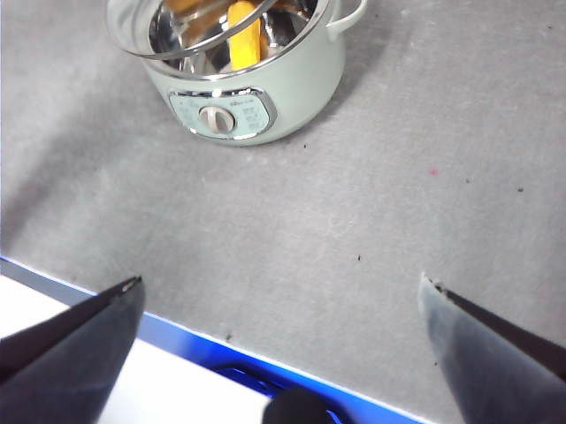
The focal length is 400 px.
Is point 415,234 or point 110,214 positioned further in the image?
point 110,214

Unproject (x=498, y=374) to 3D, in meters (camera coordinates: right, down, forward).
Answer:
(0.049, 0.039, 0.095)

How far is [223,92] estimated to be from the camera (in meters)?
0.42

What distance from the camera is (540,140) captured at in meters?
0.45

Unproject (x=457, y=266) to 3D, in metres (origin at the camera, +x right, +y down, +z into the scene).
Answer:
(0.169, 0.056, 0.404)

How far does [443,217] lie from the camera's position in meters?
0.43

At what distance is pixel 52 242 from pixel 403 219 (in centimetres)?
43.8

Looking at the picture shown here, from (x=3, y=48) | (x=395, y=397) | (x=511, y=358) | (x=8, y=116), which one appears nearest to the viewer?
(x=511, y=358)

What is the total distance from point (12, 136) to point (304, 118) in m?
0.47

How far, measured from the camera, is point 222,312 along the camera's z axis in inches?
17.01

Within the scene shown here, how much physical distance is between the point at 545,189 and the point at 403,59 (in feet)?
0.80

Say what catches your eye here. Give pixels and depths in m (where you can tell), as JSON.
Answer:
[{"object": "pot", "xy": [292, 88], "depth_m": 0.438}, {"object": "yellow corn", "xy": [245, 30]}]

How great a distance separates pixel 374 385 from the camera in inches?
14.65

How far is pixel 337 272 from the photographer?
42.6 centimetres

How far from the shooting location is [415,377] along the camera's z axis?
369 mm

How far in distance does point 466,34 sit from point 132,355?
1.873ft

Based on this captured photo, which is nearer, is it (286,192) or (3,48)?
(286,192)

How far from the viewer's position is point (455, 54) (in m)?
0.52
